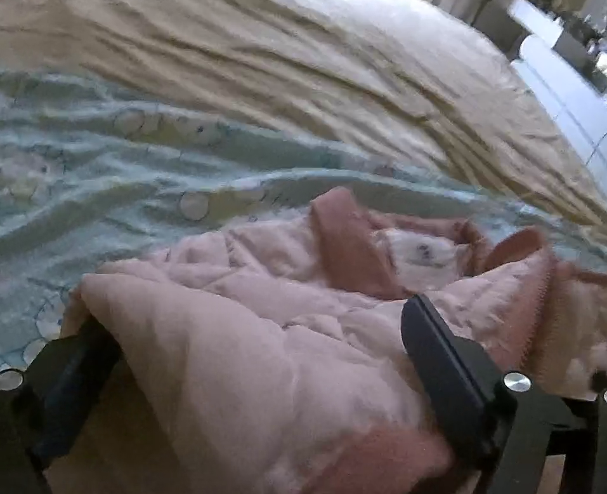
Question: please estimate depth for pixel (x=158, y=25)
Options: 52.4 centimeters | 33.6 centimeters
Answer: 52.4 centimeters

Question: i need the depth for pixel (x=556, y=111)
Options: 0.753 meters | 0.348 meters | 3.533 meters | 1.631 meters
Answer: 1.631 meters

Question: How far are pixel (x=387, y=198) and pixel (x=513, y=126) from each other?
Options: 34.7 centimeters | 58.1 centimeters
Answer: 58.1 centimeters

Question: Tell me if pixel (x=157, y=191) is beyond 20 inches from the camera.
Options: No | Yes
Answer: No

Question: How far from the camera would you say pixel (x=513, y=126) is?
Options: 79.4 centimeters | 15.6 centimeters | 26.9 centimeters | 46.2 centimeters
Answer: 79.4 centimeters

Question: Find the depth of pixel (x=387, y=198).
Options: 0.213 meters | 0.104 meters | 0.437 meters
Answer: 0.437 meters

